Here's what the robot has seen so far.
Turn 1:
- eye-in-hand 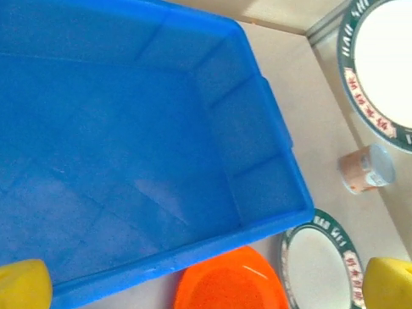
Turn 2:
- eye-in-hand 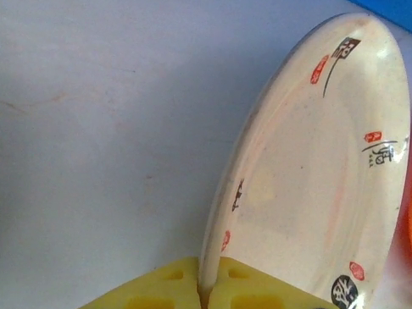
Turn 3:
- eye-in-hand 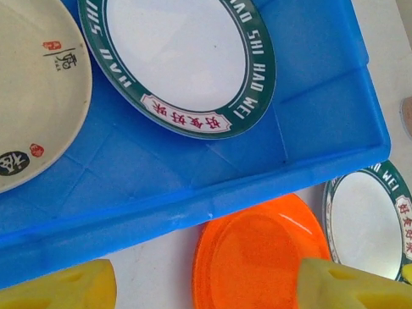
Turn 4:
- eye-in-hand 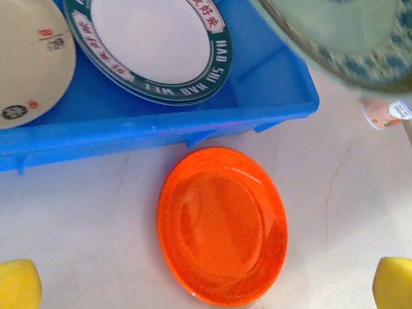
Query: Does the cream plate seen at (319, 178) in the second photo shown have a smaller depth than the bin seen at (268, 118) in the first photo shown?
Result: Yes
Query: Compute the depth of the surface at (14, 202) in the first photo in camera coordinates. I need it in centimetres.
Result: About 26.0cm
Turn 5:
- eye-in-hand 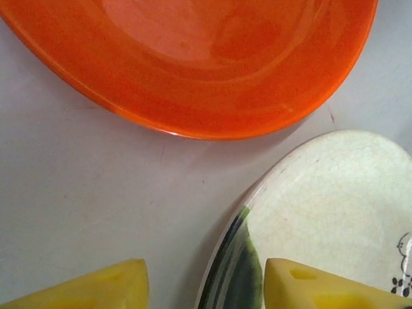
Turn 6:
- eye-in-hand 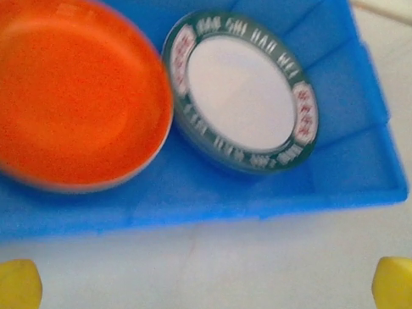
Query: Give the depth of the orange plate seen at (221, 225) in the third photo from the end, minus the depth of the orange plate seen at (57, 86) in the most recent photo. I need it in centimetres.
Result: 8.9cm
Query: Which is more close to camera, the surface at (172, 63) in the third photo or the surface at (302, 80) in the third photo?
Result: The surface at (172, 63) in the third photo
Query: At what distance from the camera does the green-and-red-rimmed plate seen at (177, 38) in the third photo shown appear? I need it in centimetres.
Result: About 26.4cm
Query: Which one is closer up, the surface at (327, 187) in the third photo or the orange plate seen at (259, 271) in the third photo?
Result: The orange plate seen at (259, 271) in the third photo
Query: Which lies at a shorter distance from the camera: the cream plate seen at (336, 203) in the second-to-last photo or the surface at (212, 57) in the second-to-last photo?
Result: The surface at (212, 57) in the second-to-last photo
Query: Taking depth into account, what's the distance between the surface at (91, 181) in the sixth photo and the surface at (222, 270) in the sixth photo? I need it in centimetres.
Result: About 14.3cm
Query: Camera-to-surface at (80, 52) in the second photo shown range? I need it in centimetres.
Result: About 10.9cm
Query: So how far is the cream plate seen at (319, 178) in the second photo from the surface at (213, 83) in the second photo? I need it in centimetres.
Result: About 6.8cm
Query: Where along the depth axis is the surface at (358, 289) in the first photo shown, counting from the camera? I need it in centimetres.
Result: About 48.5cm
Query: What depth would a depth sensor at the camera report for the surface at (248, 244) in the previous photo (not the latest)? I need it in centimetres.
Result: About 12.9cm
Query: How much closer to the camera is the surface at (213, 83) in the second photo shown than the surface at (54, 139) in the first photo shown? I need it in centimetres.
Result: 16.5cm
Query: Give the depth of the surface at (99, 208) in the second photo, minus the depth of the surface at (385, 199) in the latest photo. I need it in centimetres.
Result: -15.8cm
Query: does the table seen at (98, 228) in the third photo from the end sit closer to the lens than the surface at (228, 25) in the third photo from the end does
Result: Yes
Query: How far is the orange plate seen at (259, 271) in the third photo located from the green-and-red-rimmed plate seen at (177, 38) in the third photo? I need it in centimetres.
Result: About 20.3cm
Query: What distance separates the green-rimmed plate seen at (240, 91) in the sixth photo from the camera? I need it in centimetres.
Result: About 34.4cm
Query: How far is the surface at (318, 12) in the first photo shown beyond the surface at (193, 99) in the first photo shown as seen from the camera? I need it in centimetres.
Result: About 26.9cm
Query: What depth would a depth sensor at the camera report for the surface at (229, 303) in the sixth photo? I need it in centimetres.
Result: About 28.6cm
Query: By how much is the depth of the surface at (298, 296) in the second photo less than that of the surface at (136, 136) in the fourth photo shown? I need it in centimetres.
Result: 13.8cm
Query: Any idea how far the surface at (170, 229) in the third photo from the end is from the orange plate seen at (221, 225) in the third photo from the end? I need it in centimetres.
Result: About 5.9cm
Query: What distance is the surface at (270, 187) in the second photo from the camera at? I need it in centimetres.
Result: About 14.6cm
